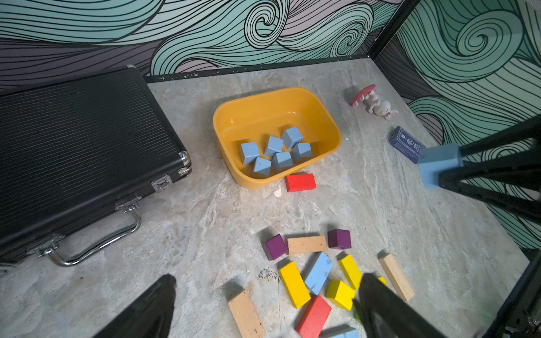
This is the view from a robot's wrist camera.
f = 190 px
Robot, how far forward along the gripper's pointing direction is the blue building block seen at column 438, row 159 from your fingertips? About 110 millimeters along the axis.
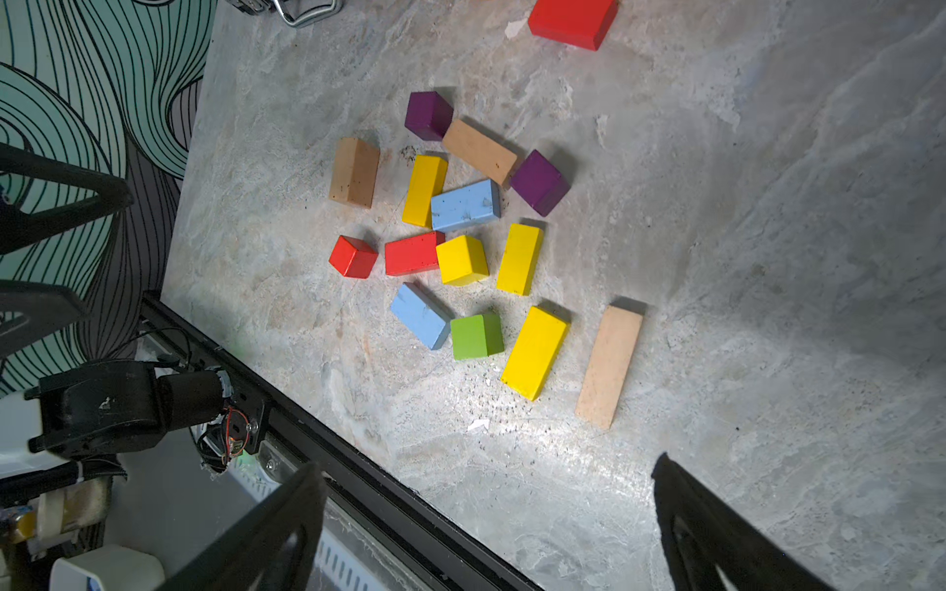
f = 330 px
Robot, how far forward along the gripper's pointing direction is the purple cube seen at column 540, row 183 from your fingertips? About 184 millimeters along the axis.
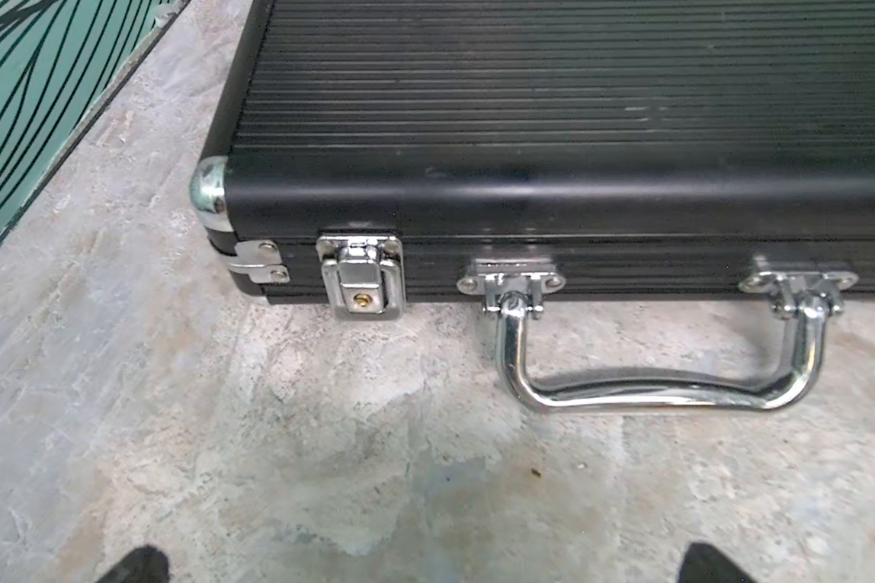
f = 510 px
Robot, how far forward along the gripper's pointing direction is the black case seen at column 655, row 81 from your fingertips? About 117 millimeters along the axis.
